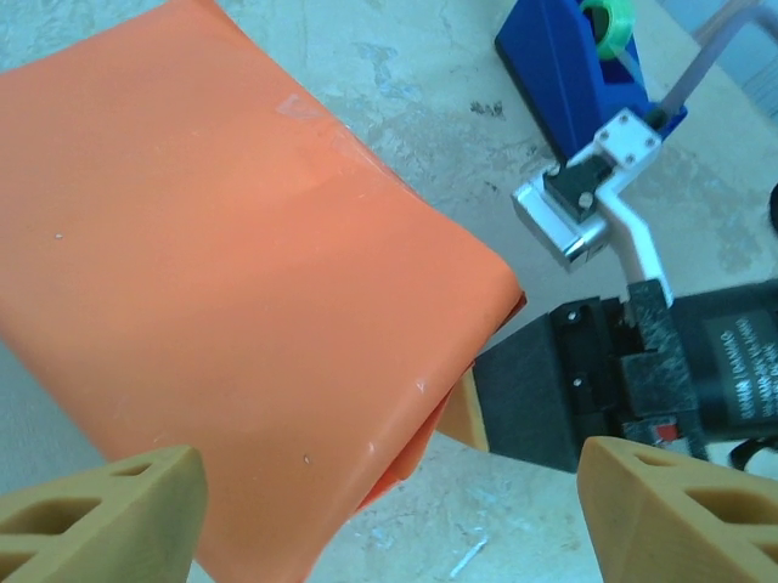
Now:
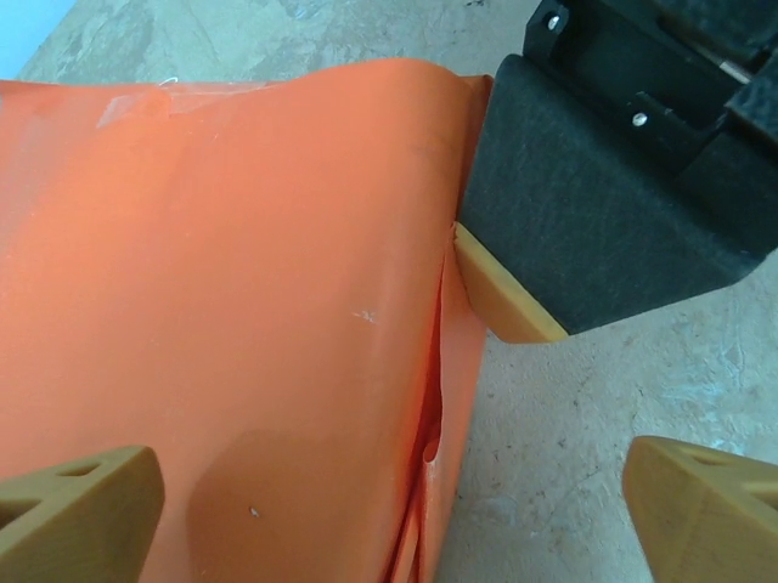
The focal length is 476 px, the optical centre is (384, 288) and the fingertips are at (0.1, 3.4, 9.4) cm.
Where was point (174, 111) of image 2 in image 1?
[336, 146]
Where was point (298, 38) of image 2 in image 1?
[373, 104]
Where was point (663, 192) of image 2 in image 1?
[569, 419]
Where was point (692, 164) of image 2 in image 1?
[584, 415]
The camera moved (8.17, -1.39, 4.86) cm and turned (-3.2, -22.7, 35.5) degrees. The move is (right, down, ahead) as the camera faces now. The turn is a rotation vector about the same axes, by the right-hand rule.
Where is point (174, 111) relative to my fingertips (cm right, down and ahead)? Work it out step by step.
Match in image 1: (336, 146)
Lens distortion: small
Corrected for the turn = (336, 146) rotated by (3.2, 22.7, -35.5) degrees = (432, 116)
Disparity in x = 432 - 174 = 258 px
Pixels from centre = 432 - 384 = 48 px
Depth = (focal length × move right - pixels from centre × move ahead) / disparity = (476 × 8.17 - 48 × 4.86) / 258 = (3888.92 - 233.28) / 258 = 3655.64 / 258 = 14.2 cm
Right of the camera = (x - centre x) × depth / focal length = (174 - 384) × 14.2 / 476 = -6.3 cm
Down from the camera = (y - centre y) × depth / focal length = (111 - 288) × 14.2 / 476 = -5.3 cm
Offset = (right, down, depth) - fingertips = (-6.3, -5.3, 14.2) - (0.1, 3.4, 9.4) = (-6.4, -8.7, 4.8) cm
Would closing now pinch that exact spot? no
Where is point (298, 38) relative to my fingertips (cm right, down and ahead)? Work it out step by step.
Match in image 1: (373, 104)
Lens distortion: small
Corrected for the turn = (373, 104) rotated by (3.2, 22.7, -35.5) degrees = (436, 54)
Disparity in x = 436 - 298 = 138 px
Pixels from centre = 436 - 384 = 52 px
Depth = (focal length × move right - pixels from centre × move ahead) / disparity = (476 × 8.17 - 52 × 4.86) / 138 = (3888.92 - 252.72) / 138 = 3636.2 / 138 = 26.3 cm
Right of the camera = (x - centre x) × depth / focal length = (298 - 384) × 26.3 / 476 = -4.8 cm
Down from the camera = (y - centre y) × depth / focal length = (38 - 288) × 26.3 / 476 = -13.8 cm
Offset = (right, down, depth) - fingertips = (-4.8, -13.8, 26.3) - (0.1, 3.4, 9.4) = (-4.9, -17.2, 16.9) cm
Would closing now pinch that exact spot? no
